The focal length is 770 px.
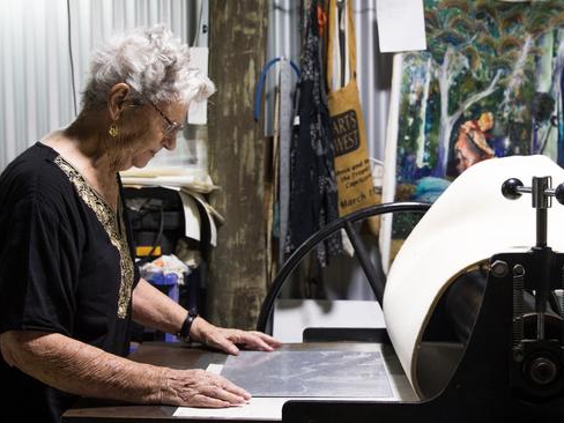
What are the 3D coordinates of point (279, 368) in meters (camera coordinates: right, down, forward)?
(-0.01, 0.31, 1.51)

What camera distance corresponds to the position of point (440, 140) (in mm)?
3042

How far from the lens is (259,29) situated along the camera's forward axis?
9.72 feet

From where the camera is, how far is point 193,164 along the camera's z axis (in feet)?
10.5

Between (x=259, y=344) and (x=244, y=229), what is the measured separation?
4.39 feet

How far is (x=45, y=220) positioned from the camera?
4.27 ft

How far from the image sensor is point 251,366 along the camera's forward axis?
5.02 feet

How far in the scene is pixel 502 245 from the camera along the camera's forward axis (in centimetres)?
118

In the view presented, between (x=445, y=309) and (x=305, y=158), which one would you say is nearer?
(x=445, y=309)

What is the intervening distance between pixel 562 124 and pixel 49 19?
2.10m

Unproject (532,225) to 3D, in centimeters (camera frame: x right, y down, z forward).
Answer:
(40, 2, 125)

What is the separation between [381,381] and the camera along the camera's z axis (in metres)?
1.40

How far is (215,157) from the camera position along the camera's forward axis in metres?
3.05

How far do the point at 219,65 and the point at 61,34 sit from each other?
2.32 feet

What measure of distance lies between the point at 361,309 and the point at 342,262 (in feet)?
0.67

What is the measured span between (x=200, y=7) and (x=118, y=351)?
1.97 meters

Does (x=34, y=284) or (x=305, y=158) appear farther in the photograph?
(x=305, y=158)

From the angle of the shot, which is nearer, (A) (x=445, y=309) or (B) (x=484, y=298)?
(B) (x=484, y=298)

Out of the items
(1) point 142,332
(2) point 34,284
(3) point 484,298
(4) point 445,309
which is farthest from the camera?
(1) point 142,332

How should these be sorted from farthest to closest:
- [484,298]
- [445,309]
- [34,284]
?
1. [445,309]
2. [34,284]
3. [484,298]

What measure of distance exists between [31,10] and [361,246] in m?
1.89

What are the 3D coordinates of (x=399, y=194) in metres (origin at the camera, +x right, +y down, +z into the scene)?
(0.46, -0.07, 3.05)

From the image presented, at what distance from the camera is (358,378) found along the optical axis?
142 centimetres
